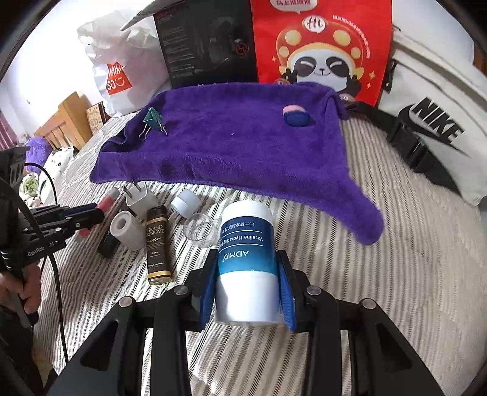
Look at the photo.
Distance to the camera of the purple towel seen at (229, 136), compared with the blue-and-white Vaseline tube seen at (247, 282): farther.
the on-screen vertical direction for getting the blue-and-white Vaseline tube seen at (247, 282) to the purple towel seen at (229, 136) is up
